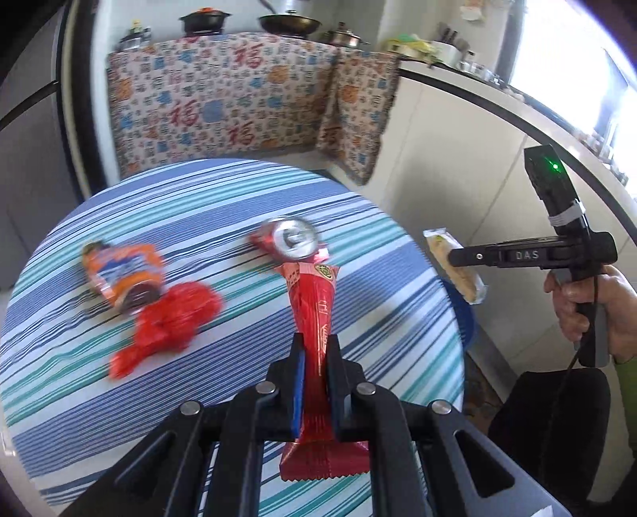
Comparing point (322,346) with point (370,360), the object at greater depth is point (370,360).
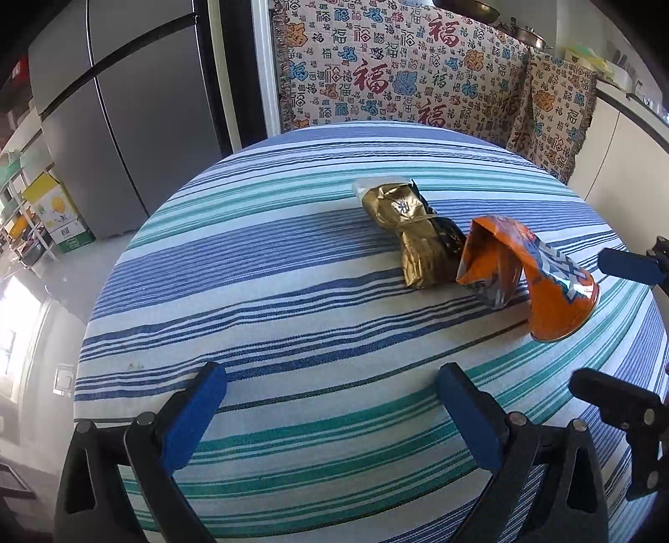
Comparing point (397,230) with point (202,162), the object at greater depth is point (202,162).
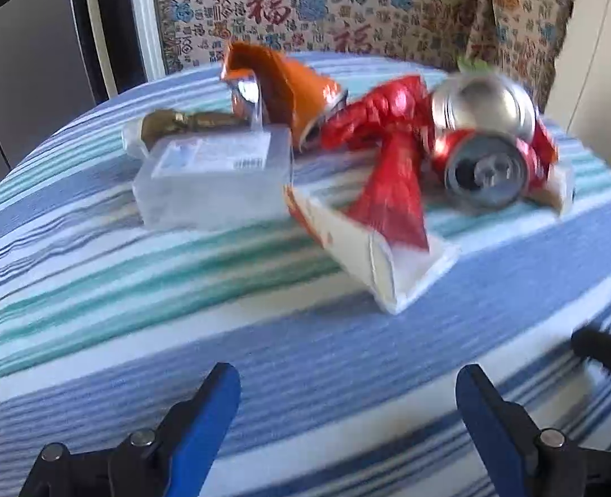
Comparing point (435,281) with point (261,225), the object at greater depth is point (261,225).
